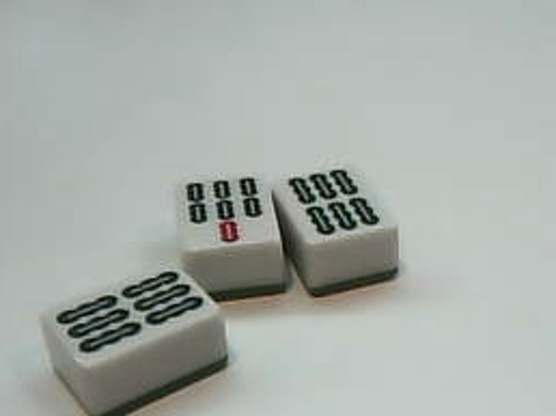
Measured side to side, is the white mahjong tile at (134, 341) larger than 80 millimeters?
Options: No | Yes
No
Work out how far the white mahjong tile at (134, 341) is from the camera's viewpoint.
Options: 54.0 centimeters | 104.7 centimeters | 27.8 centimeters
27.8 centimeters
